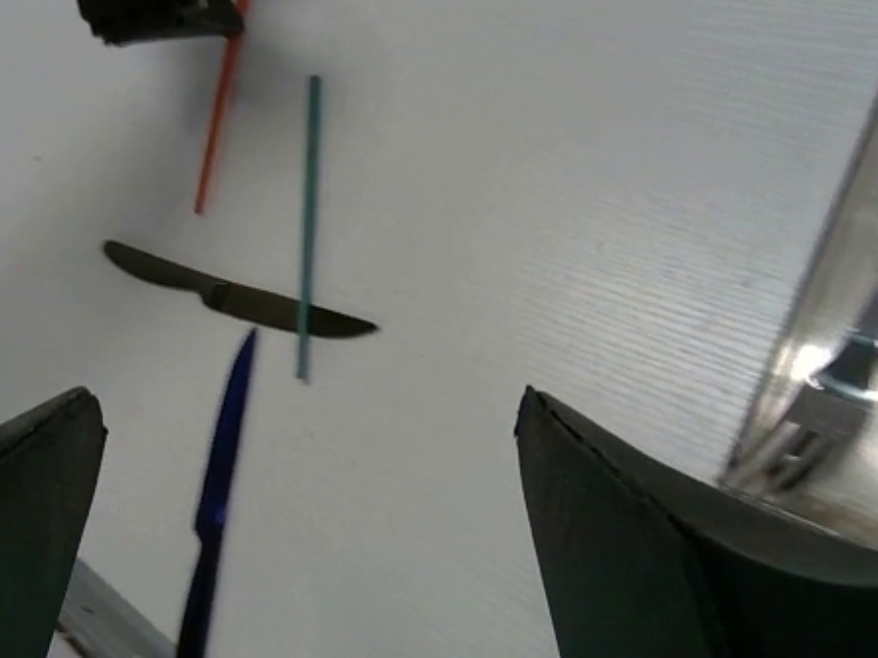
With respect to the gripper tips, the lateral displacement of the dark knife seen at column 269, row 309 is 36 mm left.
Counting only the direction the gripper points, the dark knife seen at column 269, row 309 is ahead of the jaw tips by 200 mm.
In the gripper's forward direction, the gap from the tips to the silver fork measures 60 mm.
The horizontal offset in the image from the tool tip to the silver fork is 171 mm right.
